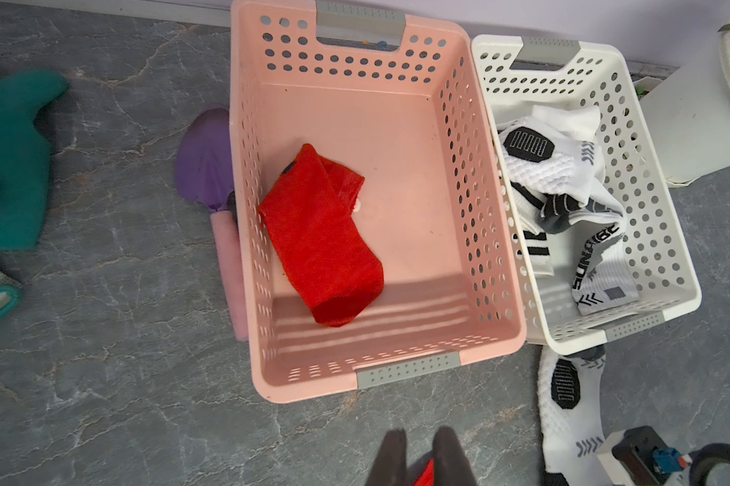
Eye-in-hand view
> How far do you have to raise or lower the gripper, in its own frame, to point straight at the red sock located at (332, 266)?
5 centimetres down
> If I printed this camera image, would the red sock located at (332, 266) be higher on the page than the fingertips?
yes
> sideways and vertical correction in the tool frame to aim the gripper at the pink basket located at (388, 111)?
3 centimetres left, 6 centimetres up
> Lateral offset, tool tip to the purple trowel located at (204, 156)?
18 centimetres left
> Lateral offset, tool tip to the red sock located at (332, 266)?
7 centimetres left
